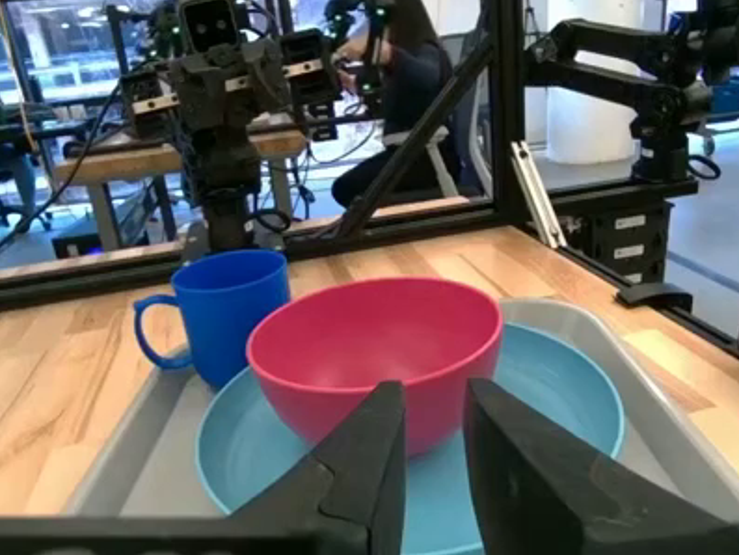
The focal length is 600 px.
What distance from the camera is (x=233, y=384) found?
404 millimetres

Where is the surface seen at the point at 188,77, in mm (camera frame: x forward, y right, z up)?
(517, -152, 168)

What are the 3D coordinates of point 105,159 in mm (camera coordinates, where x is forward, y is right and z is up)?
(1898, -819, 365)

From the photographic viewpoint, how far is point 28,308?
714mm

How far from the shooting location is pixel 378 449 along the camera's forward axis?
0.075 metres

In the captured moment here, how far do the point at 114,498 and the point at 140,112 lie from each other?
330 mm

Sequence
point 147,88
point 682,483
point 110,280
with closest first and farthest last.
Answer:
1. point 682,483
2. point 147,88
3. point 110,280

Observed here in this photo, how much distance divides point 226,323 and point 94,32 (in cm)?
397.4

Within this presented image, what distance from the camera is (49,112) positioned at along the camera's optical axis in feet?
11.750

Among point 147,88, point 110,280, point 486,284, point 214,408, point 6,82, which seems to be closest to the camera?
point 214,408

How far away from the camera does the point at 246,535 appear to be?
3.5cm

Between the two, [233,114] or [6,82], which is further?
[6,82]

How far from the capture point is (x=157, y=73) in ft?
1.752

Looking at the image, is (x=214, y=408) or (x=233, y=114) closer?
(x=214, y=408)

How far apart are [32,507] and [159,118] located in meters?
0.332

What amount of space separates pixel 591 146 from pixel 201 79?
3957 millimetres

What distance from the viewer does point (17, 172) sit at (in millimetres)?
3697

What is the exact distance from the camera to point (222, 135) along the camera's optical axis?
2.203 ft

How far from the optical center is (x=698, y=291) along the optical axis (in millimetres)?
2518

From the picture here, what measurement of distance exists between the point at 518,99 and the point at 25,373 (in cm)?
61.7

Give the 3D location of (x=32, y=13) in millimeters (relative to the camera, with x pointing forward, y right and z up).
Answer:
(3681, -2010, 1571)

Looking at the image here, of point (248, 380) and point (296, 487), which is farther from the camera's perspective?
point (248, 380)

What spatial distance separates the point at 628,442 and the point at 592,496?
33.0 cm
